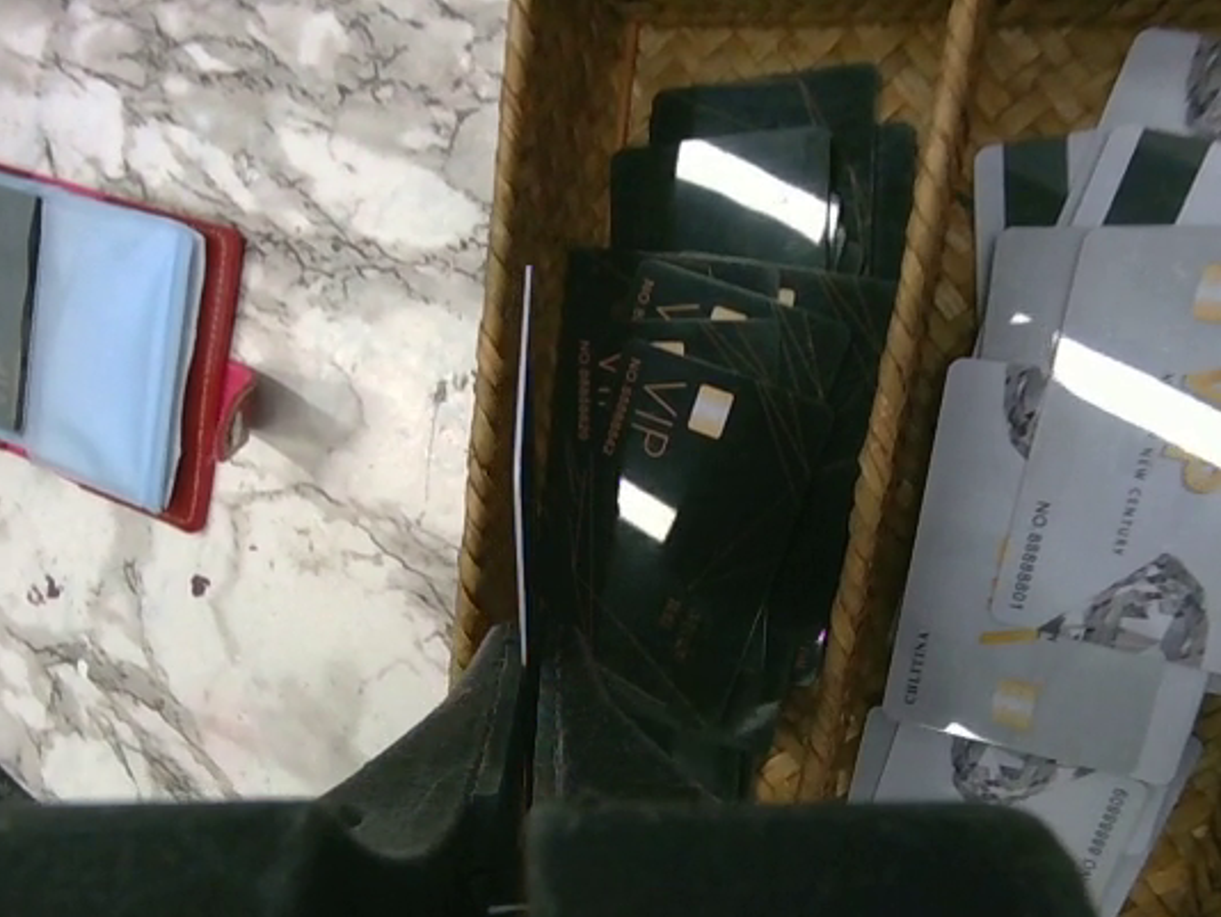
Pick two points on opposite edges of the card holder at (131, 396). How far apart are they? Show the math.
True size ≈ 9.8 cm
Edge pixels: (35, 460), (106, 197)
Size in the image = √((106 - 35)² + (460 - 197)²) = 272 px
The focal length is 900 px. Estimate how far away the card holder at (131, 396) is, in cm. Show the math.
Distance from the camera = focal length × true size / size in the image = 900 × 9.8 / 272 = 32.4 cm
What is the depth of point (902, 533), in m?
0.217
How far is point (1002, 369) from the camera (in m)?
0.193
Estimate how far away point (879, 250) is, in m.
0.204
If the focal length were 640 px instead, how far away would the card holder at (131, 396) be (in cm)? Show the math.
Distance from the camera = focal length × true size / size in the image = 640 × 9.8 / 272 = 23.1 cm
